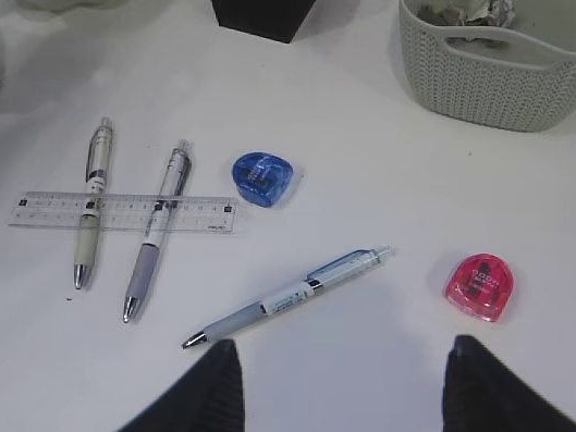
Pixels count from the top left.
Query: Approach-axis distance from fingertips to the basket at (521, 84), please. Report lengths in inches.
Result: ~10.4 inches
Query: Approach-axis distance from fingertips to the pen at (358, 261), please. Report lengths in inches.
Result: ~8.6 inches
Query: How far left/right must the TCP travel to sit in line with the pen at (358, 261), in inches?
Result: 0.7 inches right
Query: Estimate the left/right move needed to align the gripper with the basket at (521, 84). Report lengths in inches.
Result: 4.9 inches right
